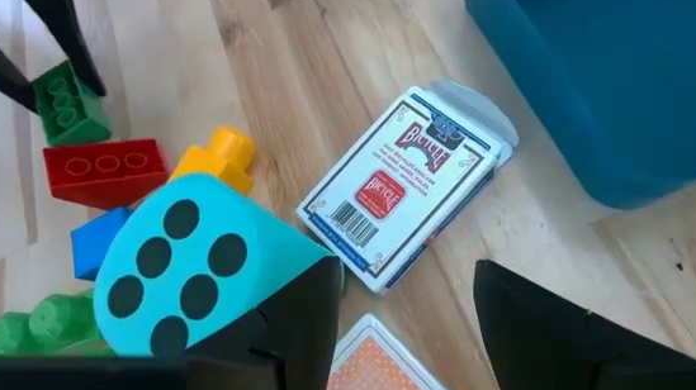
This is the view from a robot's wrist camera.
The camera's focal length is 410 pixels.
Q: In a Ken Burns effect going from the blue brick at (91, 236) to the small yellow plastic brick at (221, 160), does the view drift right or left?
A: right
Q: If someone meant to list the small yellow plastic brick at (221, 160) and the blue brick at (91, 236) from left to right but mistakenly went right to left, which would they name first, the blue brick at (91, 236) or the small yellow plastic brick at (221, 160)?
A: the small yellow plastic brick
